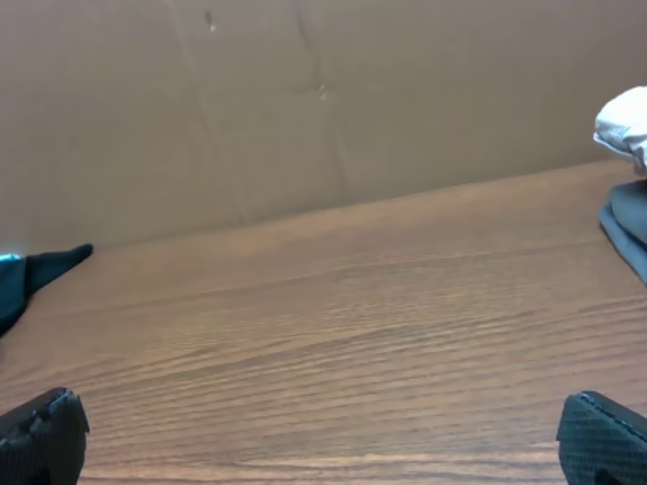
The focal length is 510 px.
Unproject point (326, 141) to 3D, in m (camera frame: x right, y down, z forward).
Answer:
(0.004, -0.125, 0.623)

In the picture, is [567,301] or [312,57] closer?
[567,301]

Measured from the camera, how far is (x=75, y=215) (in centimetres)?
71.3

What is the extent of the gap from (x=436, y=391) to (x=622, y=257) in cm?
20.4

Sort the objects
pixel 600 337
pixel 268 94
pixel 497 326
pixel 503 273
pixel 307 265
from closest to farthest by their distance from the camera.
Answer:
1. pixel 600 337
2. pixel 497 326
3. pixel 503 273
4. pixel 307 265
5. pixel 268 94

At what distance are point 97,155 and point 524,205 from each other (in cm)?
52.9

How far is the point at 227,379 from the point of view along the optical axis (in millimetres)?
404

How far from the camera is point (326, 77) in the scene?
586 mm

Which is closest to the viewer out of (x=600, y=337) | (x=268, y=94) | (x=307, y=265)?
(x=600, y=337)

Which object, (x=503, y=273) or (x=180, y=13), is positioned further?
(x=180, y=13)

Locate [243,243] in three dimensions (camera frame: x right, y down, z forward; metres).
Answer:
(-0.098, 0.001, 0.627)

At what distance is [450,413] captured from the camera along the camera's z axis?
12.60 inches

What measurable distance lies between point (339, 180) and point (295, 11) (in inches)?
8.11

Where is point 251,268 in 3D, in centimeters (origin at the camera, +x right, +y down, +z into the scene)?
(-7.9, 2.8, 56.2)

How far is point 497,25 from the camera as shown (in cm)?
54.0

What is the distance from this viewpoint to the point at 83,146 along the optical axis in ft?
2.16

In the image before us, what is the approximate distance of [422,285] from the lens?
0.45m

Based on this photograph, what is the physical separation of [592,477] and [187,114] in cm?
61.1

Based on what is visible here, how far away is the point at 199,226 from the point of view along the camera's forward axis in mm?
699

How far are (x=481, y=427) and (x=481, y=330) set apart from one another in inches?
3.50

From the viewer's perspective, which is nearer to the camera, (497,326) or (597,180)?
(497,326)

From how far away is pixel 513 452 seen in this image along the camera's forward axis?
0.936ft

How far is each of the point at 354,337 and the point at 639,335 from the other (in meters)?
0.20
